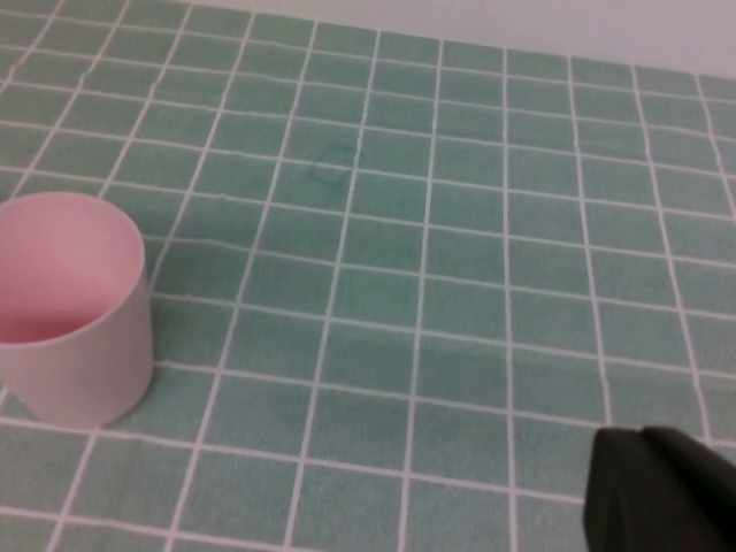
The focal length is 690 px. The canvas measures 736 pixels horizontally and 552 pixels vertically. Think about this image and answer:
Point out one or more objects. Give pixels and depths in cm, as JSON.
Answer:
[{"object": "pink cup", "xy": [69, 311], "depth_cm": 34.9}]

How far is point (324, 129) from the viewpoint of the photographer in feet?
1.612

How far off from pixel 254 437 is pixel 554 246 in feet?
0.727

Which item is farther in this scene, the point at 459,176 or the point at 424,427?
the point at 459,176

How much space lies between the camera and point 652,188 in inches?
18.81

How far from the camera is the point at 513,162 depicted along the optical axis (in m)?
0.484

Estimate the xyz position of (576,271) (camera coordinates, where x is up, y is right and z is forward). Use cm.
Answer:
(0.9, 13.2, 42.4)

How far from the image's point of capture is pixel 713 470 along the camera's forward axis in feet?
0.311

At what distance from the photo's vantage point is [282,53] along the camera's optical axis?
0.543 metres

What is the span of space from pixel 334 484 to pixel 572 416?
12.8cm

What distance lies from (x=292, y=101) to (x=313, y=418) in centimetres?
25.8

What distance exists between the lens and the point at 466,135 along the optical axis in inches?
19.66

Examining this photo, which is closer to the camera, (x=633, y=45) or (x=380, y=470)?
(x=380, y=470)

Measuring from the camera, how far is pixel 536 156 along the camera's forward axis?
48.9 centimetres

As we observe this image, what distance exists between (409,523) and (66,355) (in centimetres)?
16.7

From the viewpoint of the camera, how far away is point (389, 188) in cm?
45.9

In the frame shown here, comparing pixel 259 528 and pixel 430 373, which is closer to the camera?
pixel 259 528

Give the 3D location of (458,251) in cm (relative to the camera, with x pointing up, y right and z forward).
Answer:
(2.2, 6.1, 42.8)
